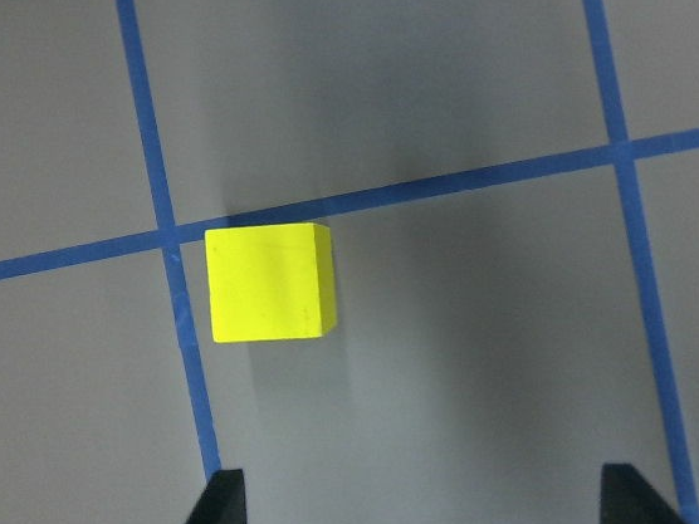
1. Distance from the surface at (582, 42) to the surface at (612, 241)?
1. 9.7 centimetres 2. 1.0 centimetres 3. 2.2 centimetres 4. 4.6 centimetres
1. 9.7 centimetres
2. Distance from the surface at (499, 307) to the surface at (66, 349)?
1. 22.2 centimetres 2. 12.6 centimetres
1. 22.2 centimetres
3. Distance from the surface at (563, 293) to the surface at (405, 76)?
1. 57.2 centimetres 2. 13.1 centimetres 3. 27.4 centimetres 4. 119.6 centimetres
2. 13.1 centimetres
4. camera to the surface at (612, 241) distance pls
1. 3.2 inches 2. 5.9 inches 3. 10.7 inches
3. 10.7 inches
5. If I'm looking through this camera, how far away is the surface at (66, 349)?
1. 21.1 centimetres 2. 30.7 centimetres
2. 30.7 centimetres
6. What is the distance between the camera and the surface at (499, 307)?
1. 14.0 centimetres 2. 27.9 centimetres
2. 27.9 centimetres
